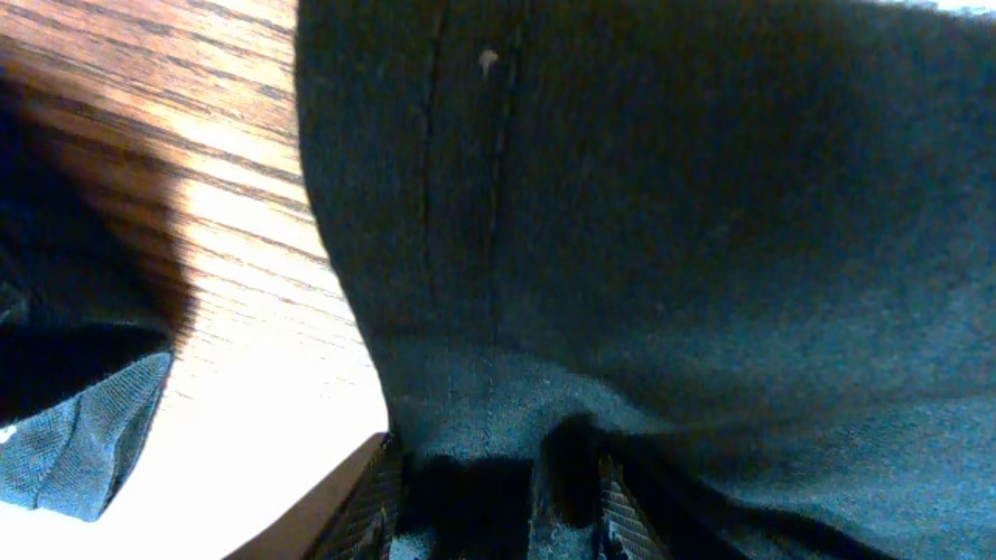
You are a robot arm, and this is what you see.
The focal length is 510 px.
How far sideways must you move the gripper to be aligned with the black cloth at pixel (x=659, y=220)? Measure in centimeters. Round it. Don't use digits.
Two centimetres right.
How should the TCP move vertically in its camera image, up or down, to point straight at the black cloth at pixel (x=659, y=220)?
Up.
